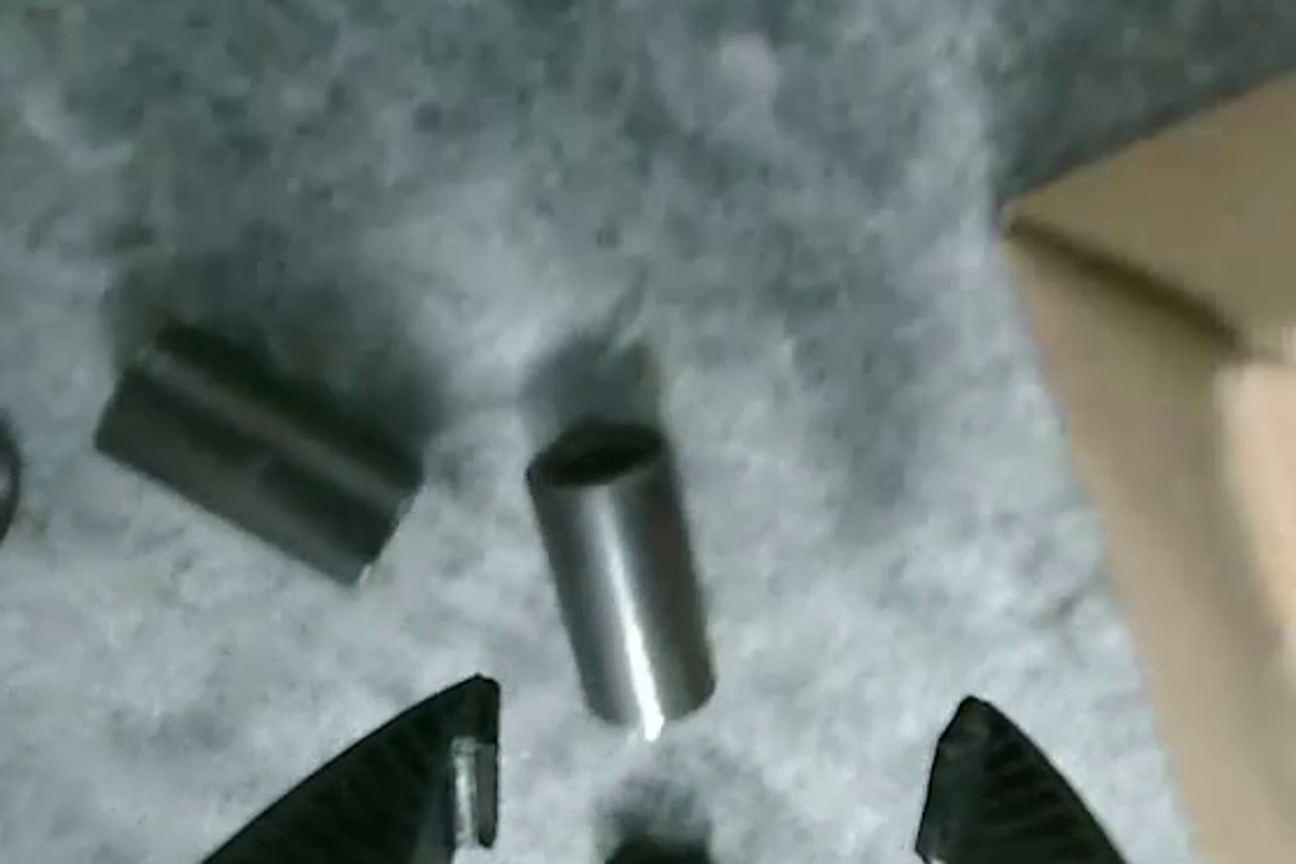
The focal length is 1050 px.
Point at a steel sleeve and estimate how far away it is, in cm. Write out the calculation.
Position in the image: (622, 563)
Opposite edges: (588, 423), (663, 724)
Size in the image = √((663 - 588)² + (724 - 423)²) = 310 px
Physical size ≈ 3.8 cm
Distance = focal length · physical size / size in the image = 1050 · 3.8 / 310 = 12.9 cm
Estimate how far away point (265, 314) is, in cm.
12.7
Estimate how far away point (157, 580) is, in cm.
14.2
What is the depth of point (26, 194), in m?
0.122
